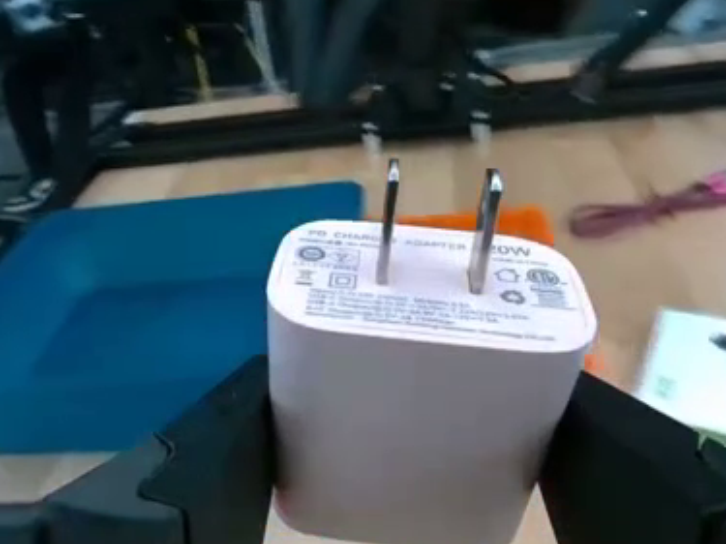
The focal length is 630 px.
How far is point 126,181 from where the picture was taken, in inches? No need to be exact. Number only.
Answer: 26
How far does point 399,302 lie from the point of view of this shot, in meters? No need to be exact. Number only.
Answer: 0.08
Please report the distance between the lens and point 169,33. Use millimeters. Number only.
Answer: 2166
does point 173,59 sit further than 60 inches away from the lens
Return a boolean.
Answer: True
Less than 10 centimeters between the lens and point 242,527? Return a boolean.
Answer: True
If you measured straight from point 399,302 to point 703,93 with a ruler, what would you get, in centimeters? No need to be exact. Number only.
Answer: 63
